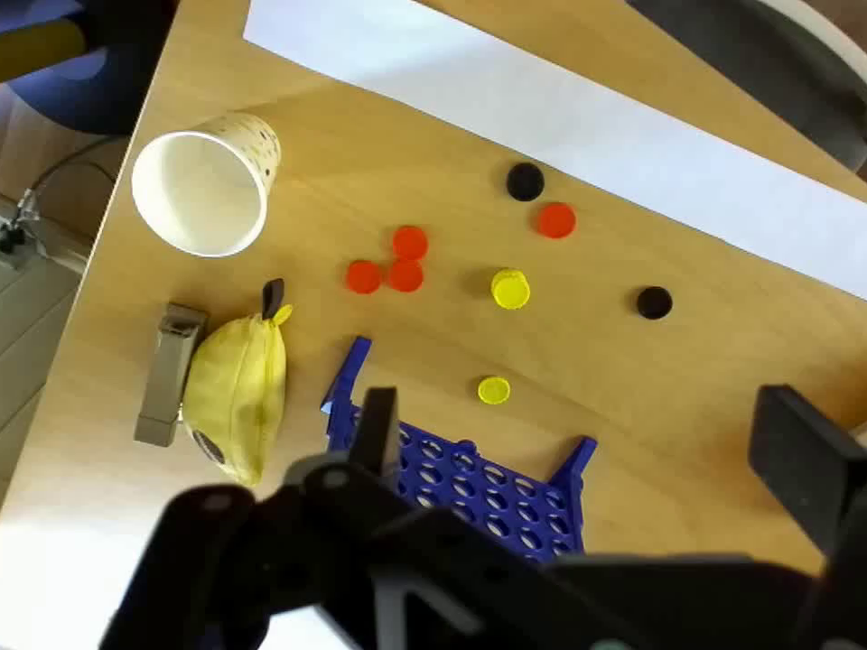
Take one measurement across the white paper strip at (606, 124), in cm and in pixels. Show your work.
True size: about 7.2 cm
Opposite edges: (583, 181), (619, 94)
Size in the image = sqrt((619 - 583)^2 + (181 - 94)^2) = 94 px
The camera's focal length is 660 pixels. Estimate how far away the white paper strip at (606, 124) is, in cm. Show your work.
Distance from the camera = focal length * true size / size in the image = 660 * 7.2 / 94 = 50.6 cm
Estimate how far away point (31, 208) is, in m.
1.368
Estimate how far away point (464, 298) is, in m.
0.619
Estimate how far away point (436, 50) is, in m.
0.504
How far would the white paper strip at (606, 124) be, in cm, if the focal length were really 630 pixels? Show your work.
Distance from the camera = focal length * true size / size in the image = 630 * 7.2 / 94 = 48.3 cm
